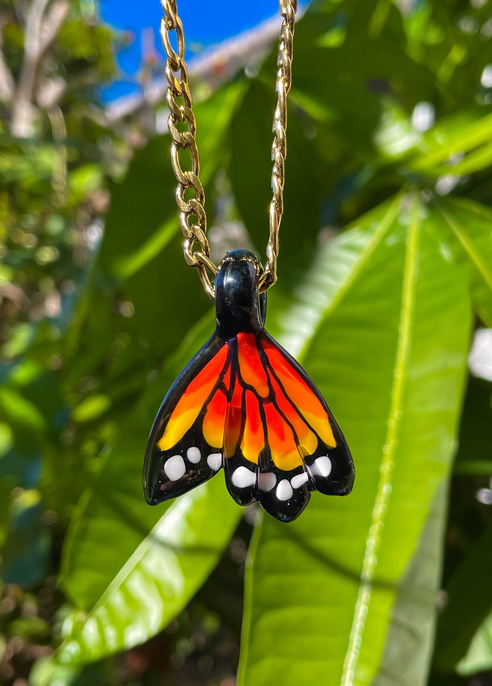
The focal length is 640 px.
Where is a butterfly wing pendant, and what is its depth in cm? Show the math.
Pixel: (246, 413)
Opposite edges: (224, 258), (271, 514)
Span in pixels = √((271 - 224)² + (514 - 258)²) = 260 px
Physical span ≈ 4.3 cm
Depth = focal length · physical span / span in pixels = 640 · 4.3 / 260 = 10.6 cm
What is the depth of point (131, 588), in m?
0.134
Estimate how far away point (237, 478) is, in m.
0.105
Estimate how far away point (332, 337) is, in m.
0.135
